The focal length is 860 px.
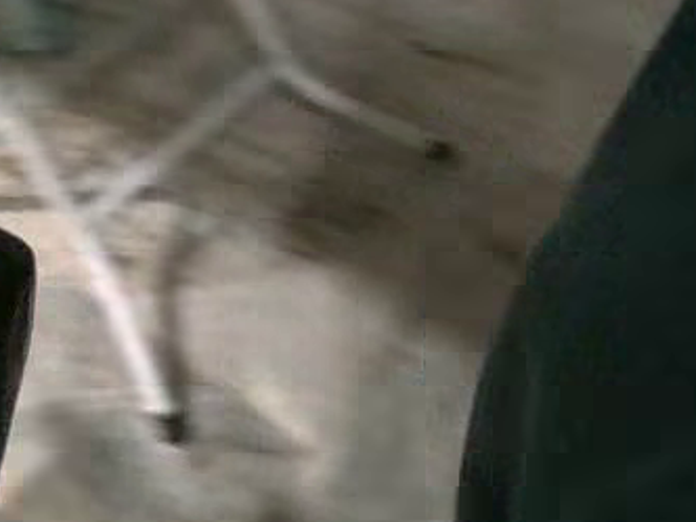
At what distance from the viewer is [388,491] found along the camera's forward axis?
835 mm

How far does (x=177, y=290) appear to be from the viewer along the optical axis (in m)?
0.970

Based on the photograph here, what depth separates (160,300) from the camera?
0.963m

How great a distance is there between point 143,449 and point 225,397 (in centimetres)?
9.9

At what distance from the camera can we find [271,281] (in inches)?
38.20

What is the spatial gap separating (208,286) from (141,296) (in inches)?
3.10

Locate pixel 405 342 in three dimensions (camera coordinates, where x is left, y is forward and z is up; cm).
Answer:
(-5.8, 91.9, -8.4)

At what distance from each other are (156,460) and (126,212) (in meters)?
0.334

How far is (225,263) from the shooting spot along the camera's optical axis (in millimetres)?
989

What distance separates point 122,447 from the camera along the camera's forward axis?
0.864m

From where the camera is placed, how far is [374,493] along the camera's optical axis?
834 mm

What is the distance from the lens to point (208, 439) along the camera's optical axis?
0.866 meters

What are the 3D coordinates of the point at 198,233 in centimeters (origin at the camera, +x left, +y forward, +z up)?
(18.1, 101.7, 3.4)

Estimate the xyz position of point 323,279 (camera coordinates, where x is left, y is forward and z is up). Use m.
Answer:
(0.029, 0.969, -0.020)

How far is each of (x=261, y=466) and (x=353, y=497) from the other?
95 mm

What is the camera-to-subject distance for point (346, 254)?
38.98 inches

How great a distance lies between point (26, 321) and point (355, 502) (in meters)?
0.768
